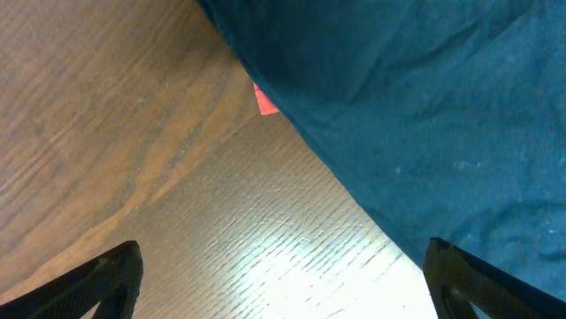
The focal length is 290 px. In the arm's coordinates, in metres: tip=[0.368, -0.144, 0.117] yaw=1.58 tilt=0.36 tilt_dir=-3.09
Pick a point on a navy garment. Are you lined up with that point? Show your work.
Navy garment: at (416, 84)
Where the gripper would land: (283, 192)
Error right in the image ≈ 0.094 m
Error up in the image ≈ 0.079 m
Image right, in the arm's axes = (cos(yaw), sin(yaw)) = (cos(1.58), sin(1.58)) = (-0.009, 1.000)
Image up, in the arm's axes = (-sin(yaw), cos(yaw)) = (-1.000, -0.009)
Move = error right · image right + error up · image up = 0.094 · (-0.009, 1.000) + 0.079 · (-1.000, -0.009) = (-0.080, 0.093) m
Goal = tip + move = (0.368, -0.144) + (-0.080, 0.093) = (0.288, -0.051) m
Length of the move = √((-0.080)² + 0.093²) = 0.123 m
Lined up (within 0.02 m)? 0.123 ≥ 0.02, so no
